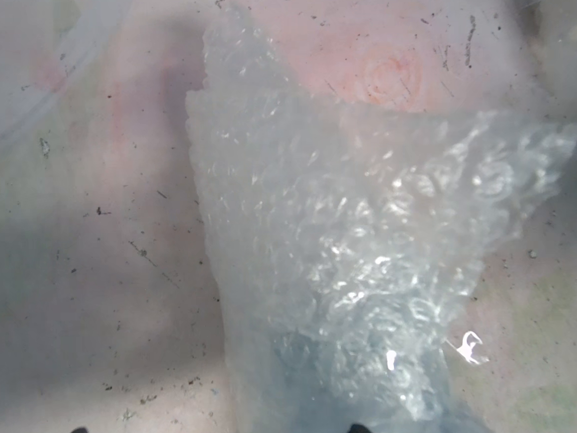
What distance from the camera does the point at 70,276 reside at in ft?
0.415

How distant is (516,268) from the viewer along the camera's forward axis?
7.81 inches

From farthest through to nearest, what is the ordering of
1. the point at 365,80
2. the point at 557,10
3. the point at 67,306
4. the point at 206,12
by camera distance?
the point at 557,10 > the point at 365,80 > the point at 206,12 > the point at 67,306

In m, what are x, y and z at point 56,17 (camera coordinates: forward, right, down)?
(0.140, -0.106, -0.086)

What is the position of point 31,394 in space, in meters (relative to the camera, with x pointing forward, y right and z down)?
(0.115, -0.105, 0.069)

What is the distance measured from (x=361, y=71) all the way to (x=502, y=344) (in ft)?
0.477

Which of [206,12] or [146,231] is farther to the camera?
[206,12]

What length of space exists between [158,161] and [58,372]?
0.313 feet

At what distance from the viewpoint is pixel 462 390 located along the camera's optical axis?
0.585ft

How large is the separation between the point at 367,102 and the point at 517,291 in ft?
0.386

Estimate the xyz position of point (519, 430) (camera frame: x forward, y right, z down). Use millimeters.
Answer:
(186, 110, 99)

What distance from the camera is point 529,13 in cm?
22.5

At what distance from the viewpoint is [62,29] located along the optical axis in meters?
0.140

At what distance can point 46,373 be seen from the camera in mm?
118

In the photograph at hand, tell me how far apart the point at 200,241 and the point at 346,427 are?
8.7 cm

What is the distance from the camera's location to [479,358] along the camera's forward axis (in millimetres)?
184

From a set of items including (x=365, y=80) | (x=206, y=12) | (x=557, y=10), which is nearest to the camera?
(x=206, y=12)

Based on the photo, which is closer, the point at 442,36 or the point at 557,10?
the point at 442,36

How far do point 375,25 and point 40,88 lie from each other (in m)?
0.168

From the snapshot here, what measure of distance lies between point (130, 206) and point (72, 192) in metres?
0.026

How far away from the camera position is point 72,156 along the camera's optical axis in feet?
0.439

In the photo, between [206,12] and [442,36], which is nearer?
[206,12]

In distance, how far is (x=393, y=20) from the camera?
0.197 metres
